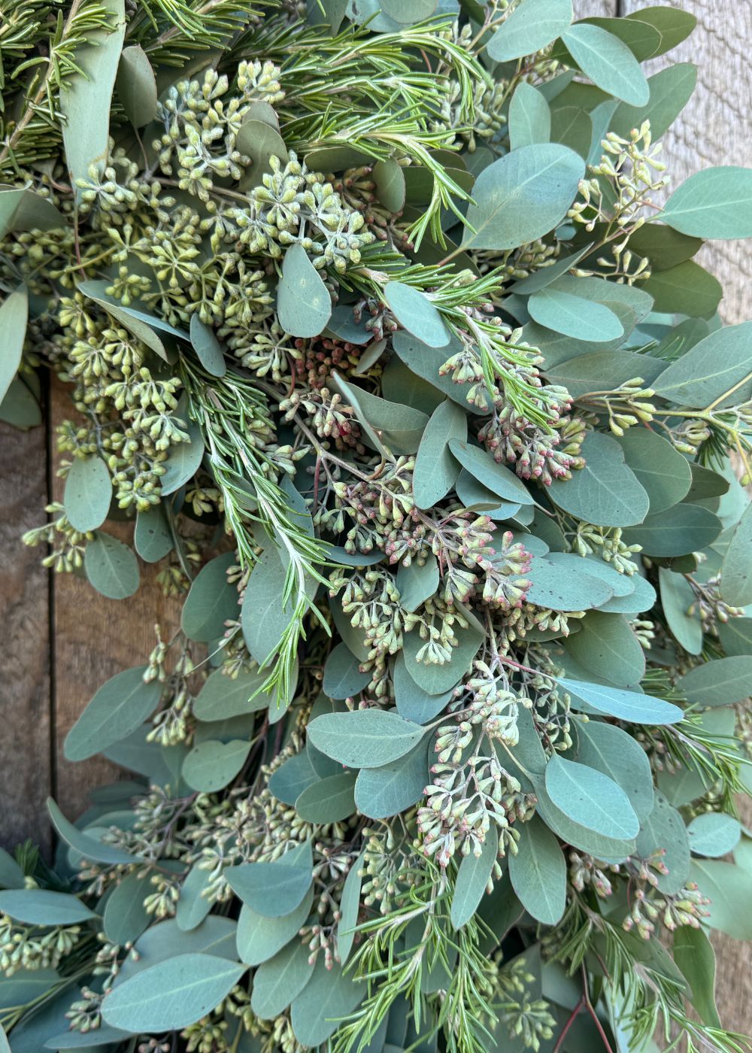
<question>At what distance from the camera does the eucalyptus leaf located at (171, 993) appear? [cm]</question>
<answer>It's 41.8 centimeters away.</answer>
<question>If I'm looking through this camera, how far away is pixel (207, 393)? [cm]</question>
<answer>39.5 centimeters from the camera.</answer>
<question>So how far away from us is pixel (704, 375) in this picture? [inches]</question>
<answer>Looks like 15.1 inches.</answer>
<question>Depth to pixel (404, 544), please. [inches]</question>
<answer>Pixel (404, 544) sits about 14.4 inches away.</answer>
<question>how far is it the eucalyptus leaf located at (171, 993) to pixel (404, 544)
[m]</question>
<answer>0.219 meters or so.</answer>
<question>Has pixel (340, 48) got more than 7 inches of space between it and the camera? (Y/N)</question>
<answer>Y.</answer>
